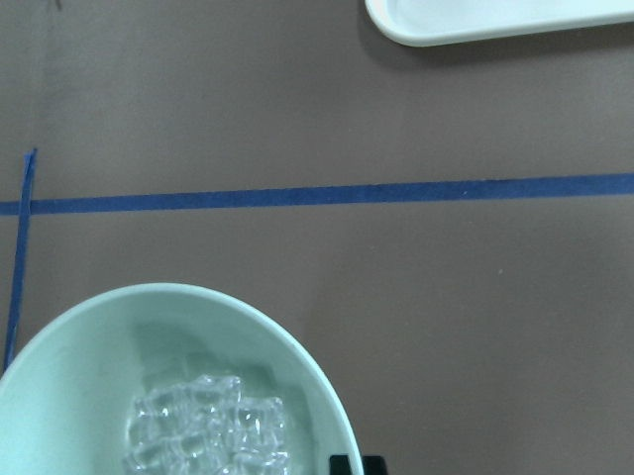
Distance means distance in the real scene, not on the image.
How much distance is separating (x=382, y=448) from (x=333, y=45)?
224mm

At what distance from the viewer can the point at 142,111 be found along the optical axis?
30.4 cm

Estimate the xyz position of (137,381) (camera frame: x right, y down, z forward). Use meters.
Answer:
(-0.079, 0.063, 0.199)

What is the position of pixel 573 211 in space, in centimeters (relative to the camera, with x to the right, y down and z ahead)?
(12.2, -1.2, 21.9)

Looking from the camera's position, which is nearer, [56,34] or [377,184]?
[377,184]

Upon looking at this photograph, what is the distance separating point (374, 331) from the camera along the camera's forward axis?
0.239 m

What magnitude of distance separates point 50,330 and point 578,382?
0.228m

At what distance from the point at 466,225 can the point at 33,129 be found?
30.7 centimetres

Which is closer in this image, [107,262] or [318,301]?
[318,301]

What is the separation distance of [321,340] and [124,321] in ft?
0.338

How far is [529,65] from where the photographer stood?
0.234 meters

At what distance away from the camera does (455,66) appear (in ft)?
0.803

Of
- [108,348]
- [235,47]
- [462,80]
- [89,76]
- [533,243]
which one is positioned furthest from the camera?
[89,76]

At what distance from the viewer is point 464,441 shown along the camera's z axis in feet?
0.721

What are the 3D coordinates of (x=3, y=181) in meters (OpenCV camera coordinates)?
(-0.230, -0.040, 0.333)

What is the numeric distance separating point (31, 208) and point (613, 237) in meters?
0.357

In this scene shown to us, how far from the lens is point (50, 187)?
319 millimetres

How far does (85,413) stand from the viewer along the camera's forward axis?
0.192 meters

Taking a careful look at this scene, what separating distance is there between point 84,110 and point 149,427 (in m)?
0.227

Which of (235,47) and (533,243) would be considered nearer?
(533,243)

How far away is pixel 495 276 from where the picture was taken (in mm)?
225

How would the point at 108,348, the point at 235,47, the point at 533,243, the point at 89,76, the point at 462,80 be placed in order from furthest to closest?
1. the point at 89,76
2. the point at 235,47
3. the point at 462,80
4. the point at 533,243
5. the point at 108,348

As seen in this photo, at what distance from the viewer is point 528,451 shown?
0.211 m
